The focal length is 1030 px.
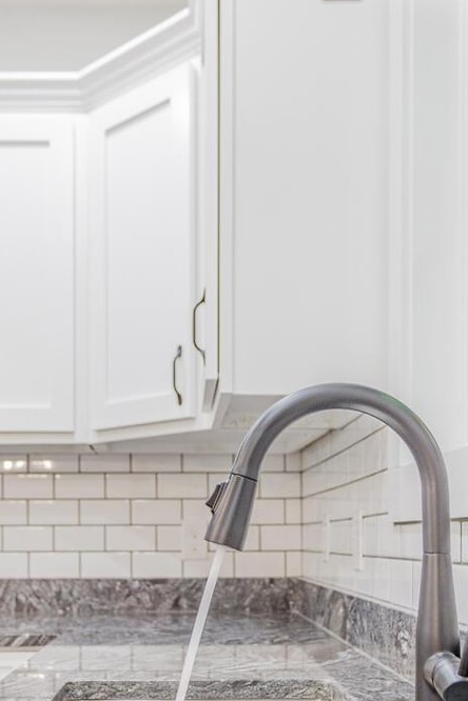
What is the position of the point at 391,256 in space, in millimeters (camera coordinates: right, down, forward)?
(252, -151, 1650)

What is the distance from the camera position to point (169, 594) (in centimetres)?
288

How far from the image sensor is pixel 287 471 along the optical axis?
2944 millimetres

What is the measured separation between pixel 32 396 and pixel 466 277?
1479 millimetres

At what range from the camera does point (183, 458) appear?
2951 mm

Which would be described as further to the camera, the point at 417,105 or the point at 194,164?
the point at 194,164

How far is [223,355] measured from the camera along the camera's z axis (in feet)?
5.54

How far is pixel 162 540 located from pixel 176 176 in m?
1.07

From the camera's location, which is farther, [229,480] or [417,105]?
[417,105]

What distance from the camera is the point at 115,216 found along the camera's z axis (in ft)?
8.51

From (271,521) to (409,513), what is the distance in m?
1.51

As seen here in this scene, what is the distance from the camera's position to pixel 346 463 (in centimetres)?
206

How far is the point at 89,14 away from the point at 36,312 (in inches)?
40.3

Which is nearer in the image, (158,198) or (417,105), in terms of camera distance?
(417,105)

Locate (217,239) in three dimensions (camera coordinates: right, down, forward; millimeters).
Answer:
(-28, -189, 1755)

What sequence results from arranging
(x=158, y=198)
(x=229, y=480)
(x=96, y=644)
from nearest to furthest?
(x=229, y=480), (x=96, y=644), (x=158, y=198)

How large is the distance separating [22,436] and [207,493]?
572 mm

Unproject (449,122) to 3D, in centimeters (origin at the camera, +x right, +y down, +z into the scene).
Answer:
(32, -34, 155)

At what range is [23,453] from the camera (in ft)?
9.62

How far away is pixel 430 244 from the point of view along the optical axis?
1544 mm

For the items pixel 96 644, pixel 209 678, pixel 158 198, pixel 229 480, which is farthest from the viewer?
pixel 158 198

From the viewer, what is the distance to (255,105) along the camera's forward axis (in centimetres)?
173

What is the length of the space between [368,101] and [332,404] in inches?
33.1
